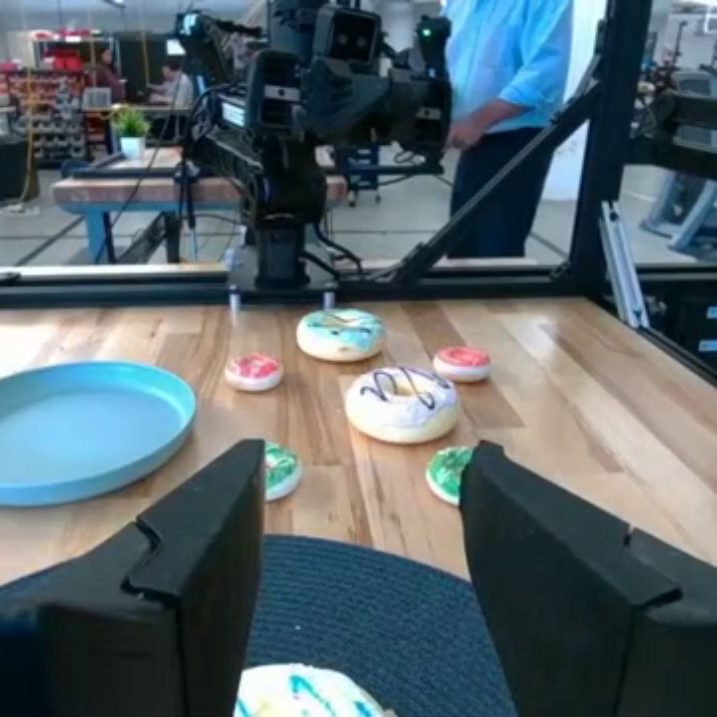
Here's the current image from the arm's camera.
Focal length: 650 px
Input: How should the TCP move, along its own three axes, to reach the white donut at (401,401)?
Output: right by 5.0 centimetres / down by 12.8 centimetres / forward by 33.0 centimetres
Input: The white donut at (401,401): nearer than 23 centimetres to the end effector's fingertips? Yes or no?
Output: no
